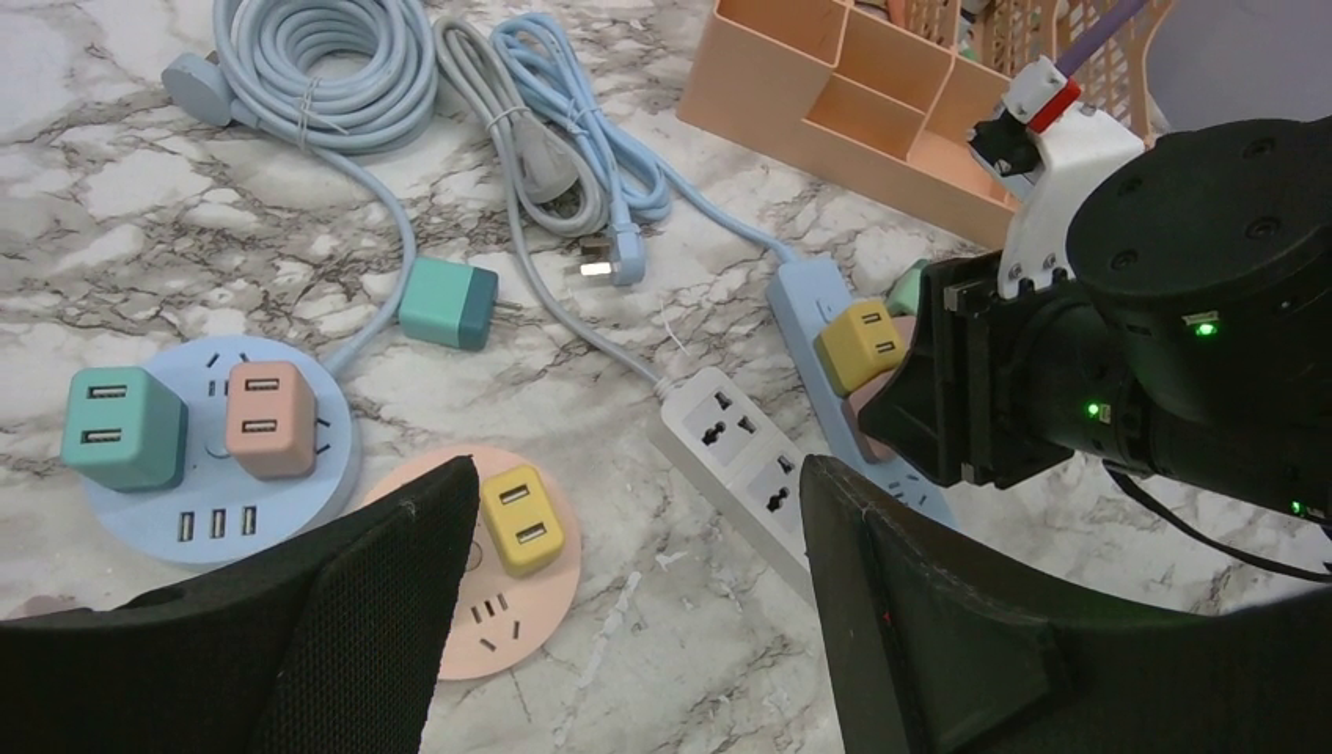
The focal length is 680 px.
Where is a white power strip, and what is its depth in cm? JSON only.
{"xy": [718, 439], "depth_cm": 37.1}
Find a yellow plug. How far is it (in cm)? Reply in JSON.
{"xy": [525, 530], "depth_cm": 28.3}
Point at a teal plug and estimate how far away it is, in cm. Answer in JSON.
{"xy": [123, 446], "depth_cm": 25.5}
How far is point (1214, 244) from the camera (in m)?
0.155
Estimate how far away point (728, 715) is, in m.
0.349
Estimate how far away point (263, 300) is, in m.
0.364
